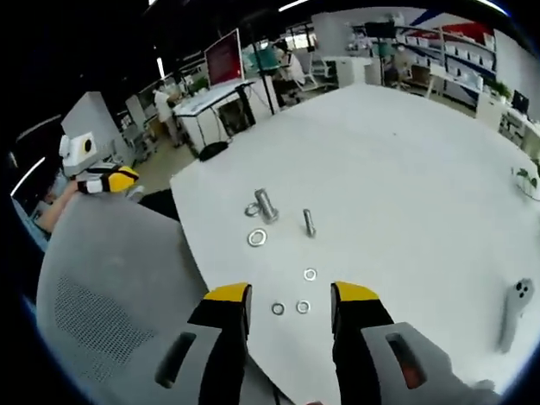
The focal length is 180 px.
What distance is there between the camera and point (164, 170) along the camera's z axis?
2820mm

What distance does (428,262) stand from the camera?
7.26 inches

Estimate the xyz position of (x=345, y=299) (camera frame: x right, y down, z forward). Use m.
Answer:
(0.037, 0.048, 0.076)

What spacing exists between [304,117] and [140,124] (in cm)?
520.8

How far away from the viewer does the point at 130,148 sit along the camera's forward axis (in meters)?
3.839

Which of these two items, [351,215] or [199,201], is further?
[199,201]

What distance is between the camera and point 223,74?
0.663 meters

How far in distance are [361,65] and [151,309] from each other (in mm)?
3935

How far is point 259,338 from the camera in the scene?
197mm

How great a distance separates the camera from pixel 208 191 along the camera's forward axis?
0.461 metres

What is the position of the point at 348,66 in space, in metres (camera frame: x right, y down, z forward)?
(1.339, -2.454, 2.367)

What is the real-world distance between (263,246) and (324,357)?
0.199m

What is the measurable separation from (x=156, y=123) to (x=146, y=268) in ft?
16.493

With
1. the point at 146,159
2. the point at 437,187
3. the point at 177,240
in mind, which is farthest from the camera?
the point at 146,159

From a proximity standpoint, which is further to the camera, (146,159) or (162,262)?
(146,159)

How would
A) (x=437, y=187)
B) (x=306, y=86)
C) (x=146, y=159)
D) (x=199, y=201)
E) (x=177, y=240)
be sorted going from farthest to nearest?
(x=146, y=159) > (x=306, y=86) > (x=199, y=201) > (x=177, y=240) > (x=437, y=187)

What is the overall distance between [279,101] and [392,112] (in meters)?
2.187

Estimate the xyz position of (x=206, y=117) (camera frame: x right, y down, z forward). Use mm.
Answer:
(-801, -1046, 2004)

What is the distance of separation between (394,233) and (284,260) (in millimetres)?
183

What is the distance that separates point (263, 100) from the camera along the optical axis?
2165mm

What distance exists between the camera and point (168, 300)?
0.761ft

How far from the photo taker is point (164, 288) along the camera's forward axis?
0.796 feet
